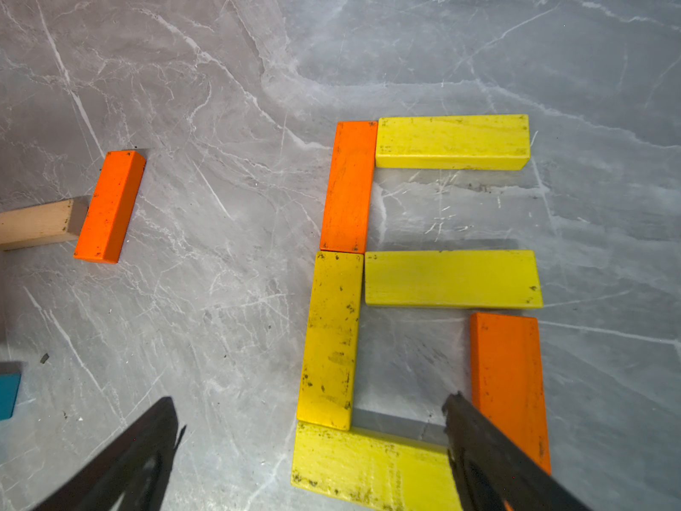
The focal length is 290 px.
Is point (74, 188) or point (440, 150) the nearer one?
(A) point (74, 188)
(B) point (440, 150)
B
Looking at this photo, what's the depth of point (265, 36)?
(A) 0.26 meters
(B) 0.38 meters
A
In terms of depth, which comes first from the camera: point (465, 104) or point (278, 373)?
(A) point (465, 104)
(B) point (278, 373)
B
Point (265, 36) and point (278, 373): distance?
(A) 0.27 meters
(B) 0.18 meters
A
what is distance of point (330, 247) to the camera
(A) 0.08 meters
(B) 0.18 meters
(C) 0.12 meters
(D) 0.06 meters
B
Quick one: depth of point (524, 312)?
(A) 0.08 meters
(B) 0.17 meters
B
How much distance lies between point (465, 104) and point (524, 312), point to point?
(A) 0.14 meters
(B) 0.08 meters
A
